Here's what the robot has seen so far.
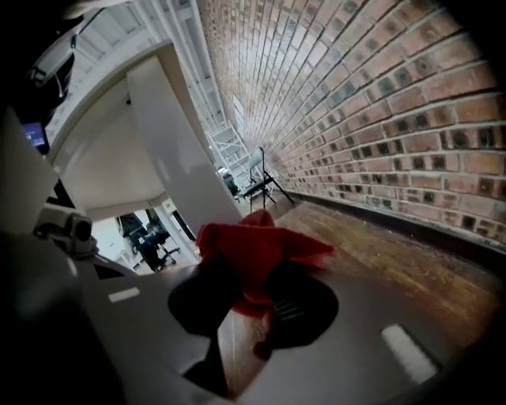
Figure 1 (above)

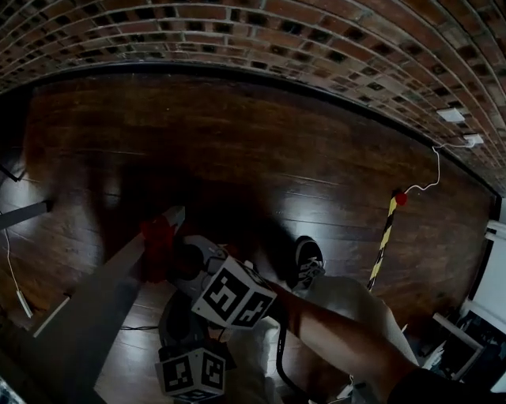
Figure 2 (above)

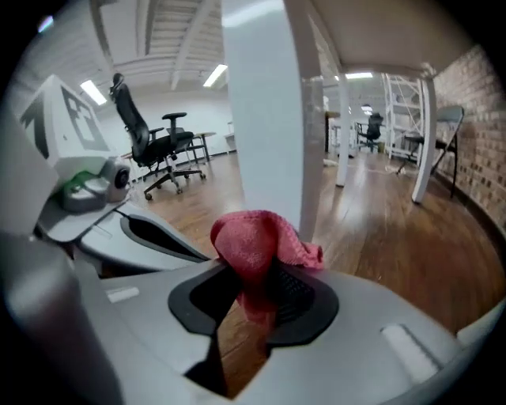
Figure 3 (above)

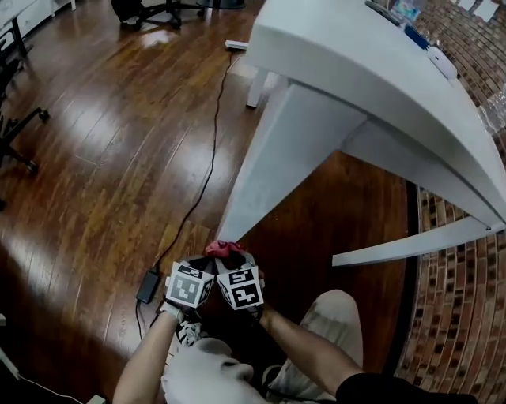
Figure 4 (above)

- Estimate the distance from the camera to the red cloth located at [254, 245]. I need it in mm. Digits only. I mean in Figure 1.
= 87
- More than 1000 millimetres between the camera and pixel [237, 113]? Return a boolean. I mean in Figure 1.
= true
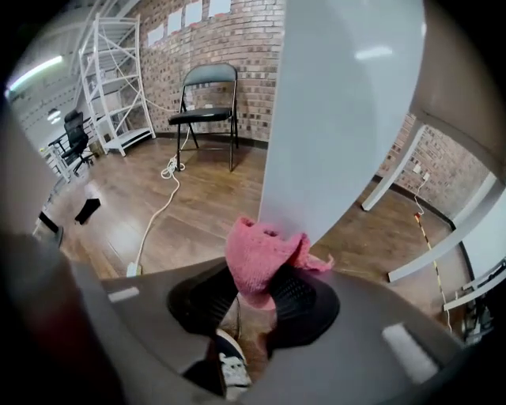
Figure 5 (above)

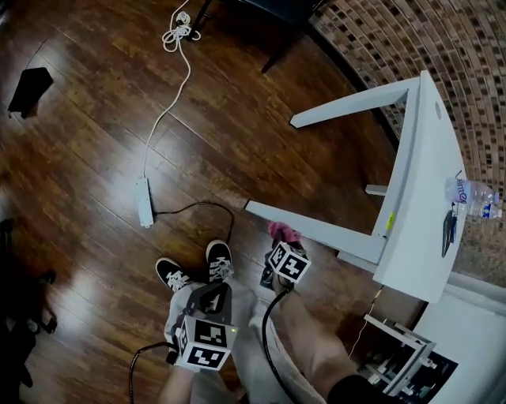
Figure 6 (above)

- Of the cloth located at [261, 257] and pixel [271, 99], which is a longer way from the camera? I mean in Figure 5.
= pixel [271, 99]
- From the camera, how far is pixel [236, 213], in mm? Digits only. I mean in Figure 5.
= 623
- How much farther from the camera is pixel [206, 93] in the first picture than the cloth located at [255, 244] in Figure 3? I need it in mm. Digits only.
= 1933
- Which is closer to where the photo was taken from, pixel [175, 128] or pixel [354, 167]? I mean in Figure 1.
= pixel [175, 128]
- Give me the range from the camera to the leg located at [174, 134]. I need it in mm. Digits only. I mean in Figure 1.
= 94
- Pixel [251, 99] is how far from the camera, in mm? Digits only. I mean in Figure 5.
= 896
